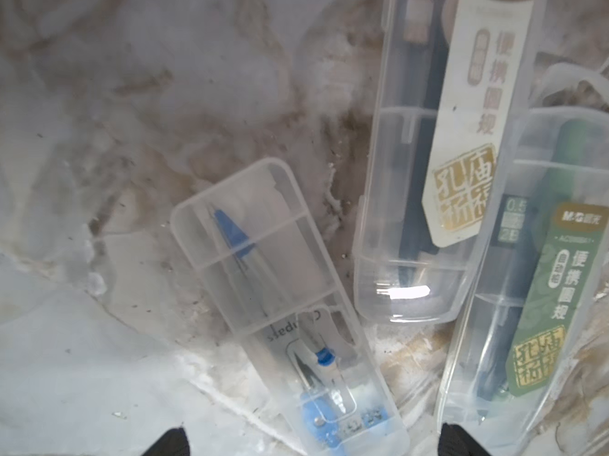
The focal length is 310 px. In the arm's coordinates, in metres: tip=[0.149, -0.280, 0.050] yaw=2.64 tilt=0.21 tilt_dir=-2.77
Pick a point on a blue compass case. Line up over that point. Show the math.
Blue compass case: pixel (282, 310)
Where the gripper would land: (304, 362)
Gap right in the image ≈ -0.009 m
Gap up in the image ≈ 0.024 m
Image right, in the arm's axes = (cos(yaw), sin(yaw)) = (cos(2.64), sin(2.64)) = (-0.877, 0.481)
Image up, in the arm's axes = (-sin(yaw), cos(yaw)) = (-0.481, -0.877)
Move = gap right × image right + gap up × image up = -0.009 × (-0.877, 0.481) + 0.024 × (-0.481, -0.877) = (-0.004, -0.025) m
Goal = tip + move = (0.149, -0.280) + (-0.004, -0.025) = (0.145, -0.305) m
Length of the move = √((-0.004)² + (-0.025)²) = 0.025 m
Already lined up (within 0.02 m)? 0.025 ≥ 0.02, so no
